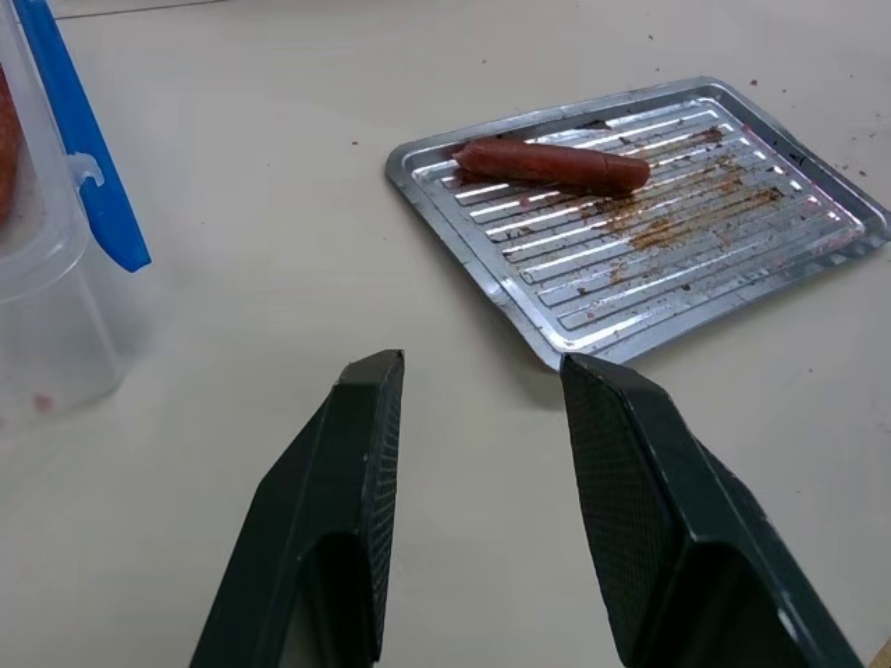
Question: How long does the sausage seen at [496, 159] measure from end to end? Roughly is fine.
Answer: 9 centimetres

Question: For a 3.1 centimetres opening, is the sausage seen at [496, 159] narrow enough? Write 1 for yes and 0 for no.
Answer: 1

